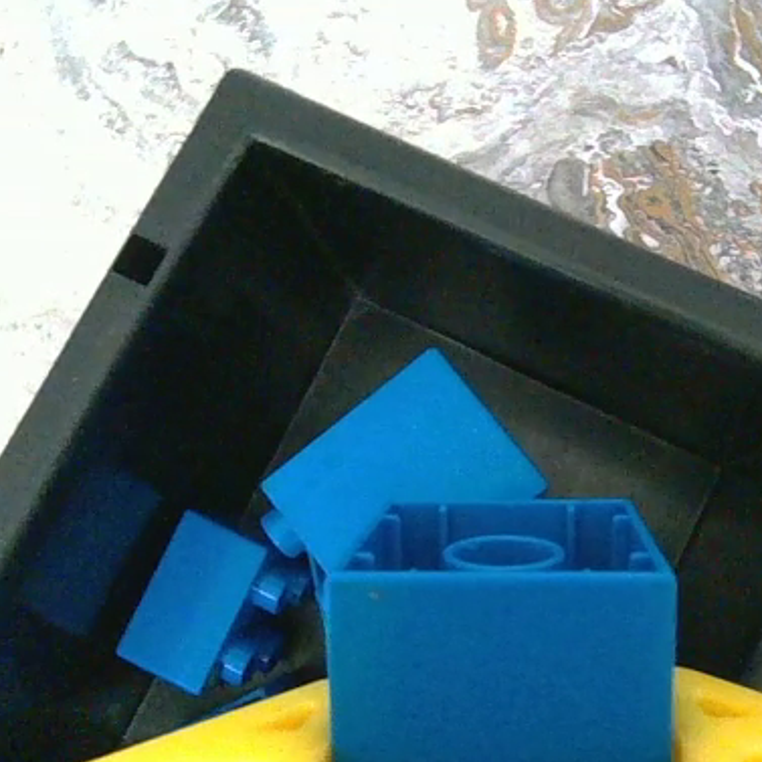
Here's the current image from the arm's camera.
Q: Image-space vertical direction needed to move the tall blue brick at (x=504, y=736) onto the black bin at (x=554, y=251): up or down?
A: Up
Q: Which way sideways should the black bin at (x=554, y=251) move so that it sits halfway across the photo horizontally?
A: Left
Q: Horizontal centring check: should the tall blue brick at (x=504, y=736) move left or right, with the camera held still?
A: Left
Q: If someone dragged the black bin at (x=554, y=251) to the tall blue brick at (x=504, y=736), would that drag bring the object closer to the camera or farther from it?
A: Closer
